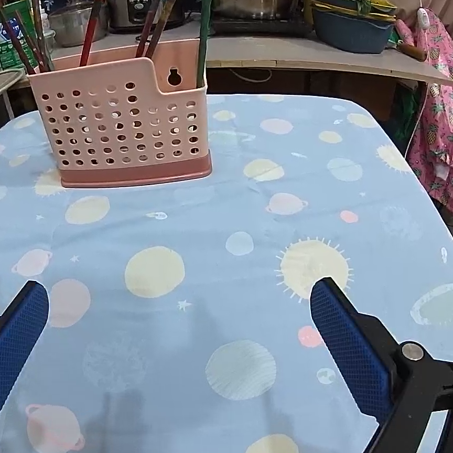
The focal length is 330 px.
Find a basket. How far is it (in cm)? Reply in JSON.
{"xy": [123, 121], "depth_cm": 33.0}
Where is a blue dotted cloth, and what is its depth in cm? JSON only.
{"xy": [179, 389], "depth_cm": 19.6}
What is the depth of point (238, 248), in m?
0.287
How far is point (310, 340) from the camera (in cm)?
21.1
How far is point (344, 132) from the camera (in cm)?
42.9
